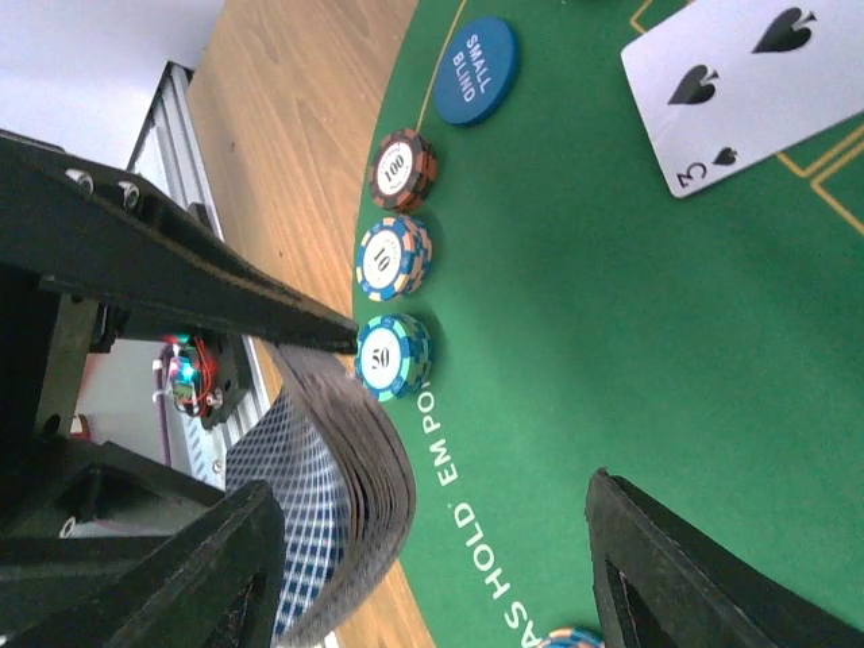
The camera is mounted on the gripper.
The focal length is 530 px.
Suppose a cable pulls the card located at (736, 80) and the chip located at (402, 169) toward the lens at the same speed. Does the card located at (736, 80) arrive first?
Yes.
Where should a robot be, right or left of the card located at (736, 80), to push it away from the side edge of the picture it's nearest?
Right.
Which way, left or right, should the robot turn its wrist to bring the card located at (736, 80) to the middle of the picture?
Right.
